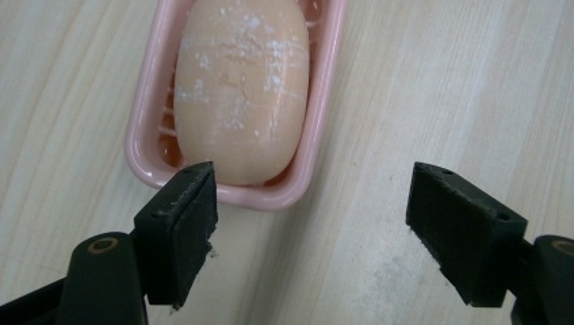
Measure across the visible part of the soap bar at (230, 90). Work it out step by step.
Physical span ≈ 5.5 cm
Edges: (174, 87), (305, 95)
Apparent span = sqrt((305 - 174)^2 + (95 - 87)^2) = 131 px
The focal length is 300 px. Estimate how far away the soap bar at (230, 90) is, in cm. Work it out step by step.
Distance = focal length * physical span / apparent span = 300 * 5.5 / 131 = 12.6 cm
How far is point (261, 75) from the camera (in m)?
0.119
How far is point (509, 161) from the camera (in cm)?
16.1
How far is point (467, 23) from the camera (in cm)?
16.5
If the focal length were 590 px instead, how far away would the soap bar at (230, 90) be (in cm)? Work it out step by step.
Distance = focal length * physical span / apparent span = 590 * 5.5 / 131 = 24.8 cm
